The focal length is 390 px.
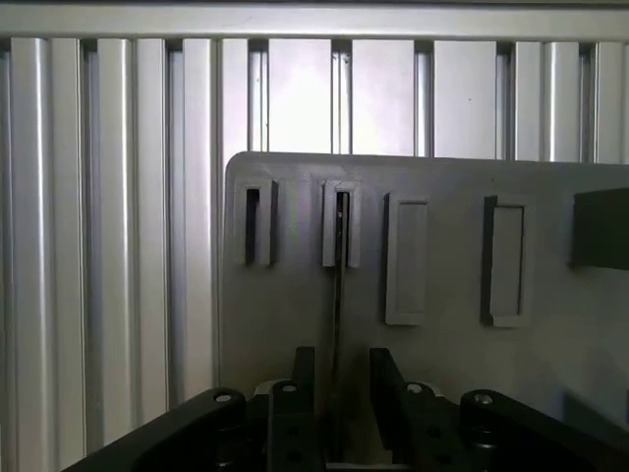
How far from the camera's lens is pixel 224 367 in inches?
7.00

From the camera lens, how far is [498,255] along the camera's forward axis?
17.1 centimetres

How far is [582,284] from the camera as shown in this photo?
0.586 ft

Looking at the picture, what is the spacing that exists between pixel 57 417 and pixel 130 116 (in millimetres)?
148

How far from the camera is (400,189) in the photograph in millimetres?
176

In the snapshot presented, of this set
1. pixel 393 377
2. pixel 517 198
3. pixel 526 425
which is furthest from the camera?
pixel 517 198

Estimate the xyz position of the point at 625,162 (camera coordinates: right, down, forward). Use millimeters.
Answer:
(152, -38, 187)

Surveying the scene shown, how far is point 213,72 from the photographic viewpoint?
0.183 metres

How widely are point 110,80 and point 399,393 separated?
18.4 centimetres

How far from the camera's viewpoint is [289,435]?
0.084 metres

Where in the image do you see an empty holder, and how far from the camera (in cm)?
[257,224], 15.8 cm

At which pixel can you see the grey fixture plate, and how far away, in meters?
[452,365], 0.178 meters

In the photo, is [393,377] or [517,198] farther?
[517,198]

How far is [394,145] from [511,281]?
82mm

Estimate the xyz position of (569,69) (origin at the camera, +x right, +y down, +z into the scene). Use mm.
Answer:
(124, -83, 185)

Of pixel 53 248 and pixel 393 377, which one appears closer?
pixel 393 377

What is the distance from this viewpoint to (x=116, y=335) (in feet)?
0.602

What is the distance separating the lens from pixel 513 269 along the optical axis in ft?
0.561

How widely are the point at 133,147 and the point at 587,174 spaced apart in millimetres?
214
